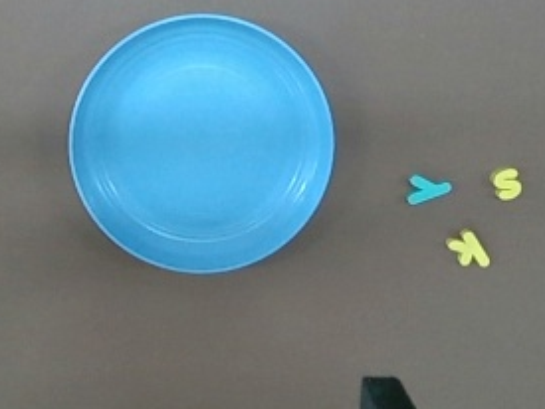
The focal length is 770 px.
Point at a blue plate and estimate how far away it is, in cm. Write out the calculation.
Position in the image: (203, 120)
Edge pixels: (70, 143), (333, 143)
Size in pixels = 333 - 70 = 263 px
True size ~ 19.7 cm
Depth = focal length * true size / size in pixels = 770 * 19.7 / 263 = 57.7 cm
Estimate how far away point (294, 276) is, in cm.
61.6
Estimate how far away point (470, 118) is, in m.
0.594
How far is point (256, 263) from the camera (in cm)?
61.4
